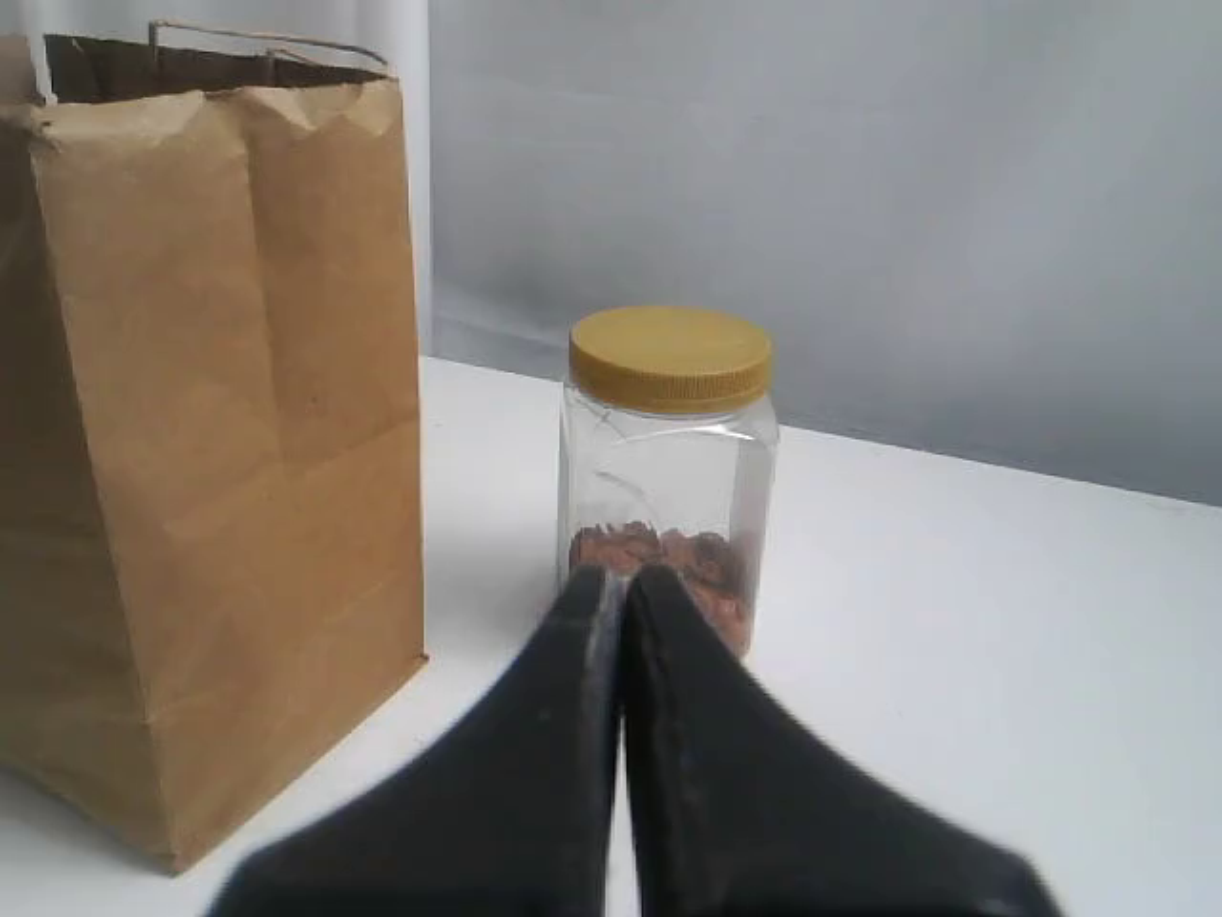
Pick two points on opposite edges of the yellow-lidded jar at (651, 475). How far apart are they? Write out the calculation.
Real span ~ 9.7 cm
Edges: (560, 465), (770, 489)
Span in pixels = sqrt((770 - 560)**2 + (489 - 465)**2) = 211 px
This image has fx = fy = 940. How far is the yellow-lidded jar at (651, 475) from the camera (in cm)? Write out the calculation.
Distance = focal length * real span / span in pixels = 940 * 9.7 / 211 = 43.2 cm
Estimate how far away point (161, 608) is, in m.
0.31
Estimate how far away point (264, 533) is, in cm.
34.0
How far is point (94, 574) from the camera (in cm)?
29.8
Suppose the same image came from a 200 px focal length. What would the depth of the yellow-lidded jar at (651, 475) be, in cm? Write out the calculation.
Distance = focal length * real span / span in pixels = 200 * 9.7 / 211 = 9.2 cm
